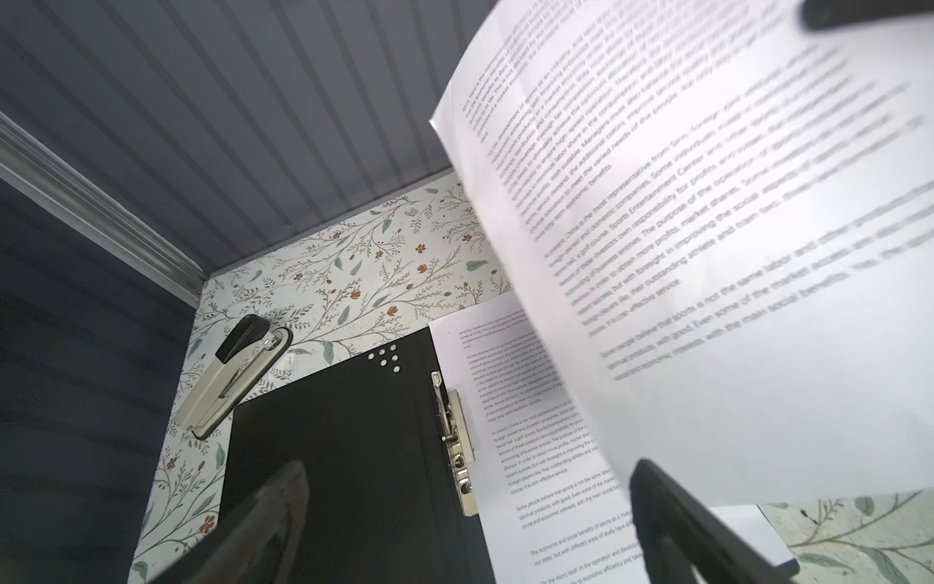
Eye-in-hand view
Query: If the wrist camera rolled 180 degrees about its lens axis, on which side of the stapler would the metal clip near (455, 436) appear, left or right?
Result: Left
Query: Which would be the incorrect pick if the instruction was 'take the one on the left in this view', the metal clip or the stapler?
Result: The metal clip
